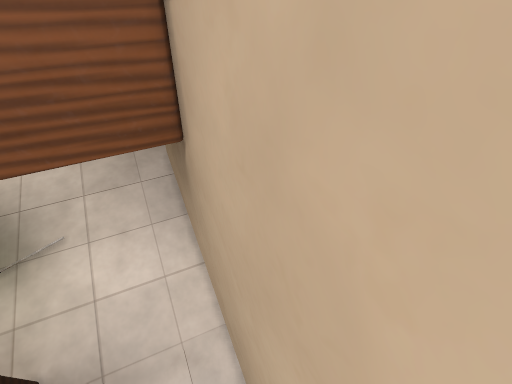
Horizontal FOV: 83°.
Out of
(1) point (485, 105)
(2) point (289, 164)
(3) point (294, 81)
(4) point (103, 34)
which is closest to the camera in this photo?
(1) point (485, 105)

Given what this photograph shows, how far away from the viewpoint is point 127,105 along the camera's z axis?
0.73 meters

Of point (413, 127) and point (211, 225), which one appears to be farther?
point (211, 225)

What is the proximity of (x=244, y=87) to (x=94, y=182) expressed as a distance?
5.611 feet

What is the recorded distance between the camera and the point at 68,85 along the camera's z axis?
2.095 ft

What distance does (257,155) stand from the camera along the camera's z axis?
1.090ft

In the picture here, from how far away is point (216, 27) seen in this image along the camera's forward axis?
0.34 m

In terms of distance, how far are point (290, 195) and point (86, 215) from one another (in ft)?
5.37

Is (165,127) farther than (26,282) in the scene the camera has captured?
No

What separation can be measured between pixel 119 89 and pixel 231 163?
42.7cm

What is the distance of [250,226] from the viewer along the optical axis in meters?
0.45

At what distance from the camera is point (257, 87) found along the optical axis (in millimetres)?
281

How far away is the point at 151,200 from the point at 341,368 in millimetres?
1577

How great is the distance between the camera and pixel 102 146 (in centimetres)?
79.1

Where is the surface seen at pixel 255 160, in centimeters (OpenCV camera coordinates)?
(-0.1, -3.7, 34.3)

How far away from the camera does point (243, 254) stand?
549mm

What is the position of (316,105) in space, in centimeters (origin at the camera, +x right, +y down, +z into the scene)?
(4.1, -5.9, 19.8)

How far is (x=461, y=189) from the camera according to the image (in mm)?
119

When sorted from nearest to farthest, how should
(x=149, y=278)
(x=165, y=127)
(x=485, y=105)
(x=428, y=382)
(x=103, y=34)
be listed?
1. (x=485, y=105)
2. (x=428, y=382)
3. (x=103, y=34)
4. (x=165, y=127)
5. (x=149, y=278)

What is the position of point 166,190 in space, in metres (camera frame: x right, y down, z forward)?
(-0.540, -0.009, 1.740)

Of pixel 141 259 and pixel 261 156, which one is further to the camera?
pixel 141 259

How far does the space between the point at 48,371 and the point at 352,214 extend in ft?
4.88

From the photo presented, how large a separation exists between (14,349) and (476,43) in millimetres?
1678
